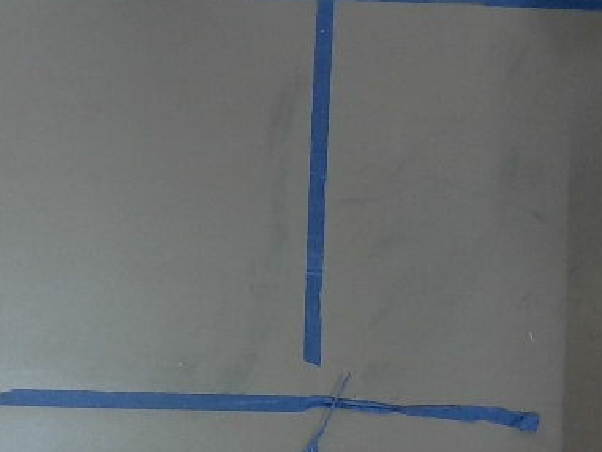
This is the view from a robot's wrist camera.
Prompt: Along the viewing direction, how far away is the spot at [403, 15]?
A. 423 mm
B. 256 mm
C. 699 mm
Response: A. 423 mm

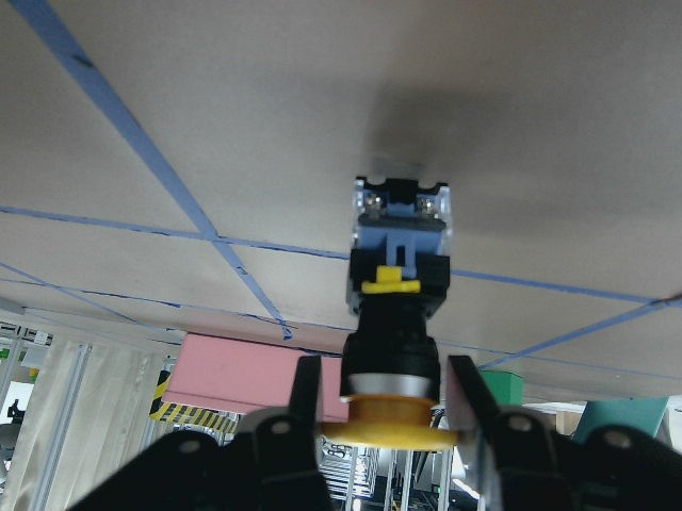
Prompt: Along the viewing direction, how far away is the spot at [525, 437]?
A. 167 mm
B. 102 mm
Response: B. 102 mm

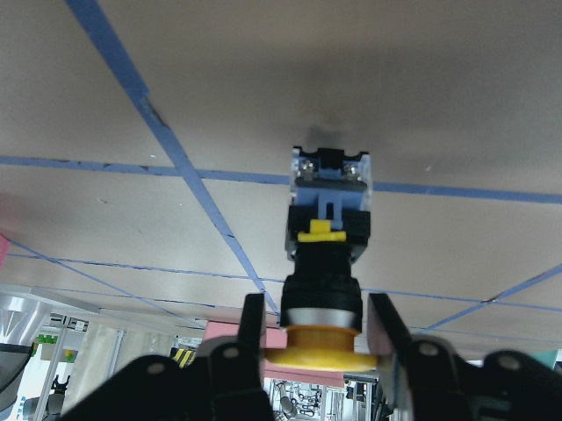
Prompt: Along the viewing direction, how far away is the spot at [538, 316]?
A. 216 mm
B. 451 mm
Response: B. 451 mm

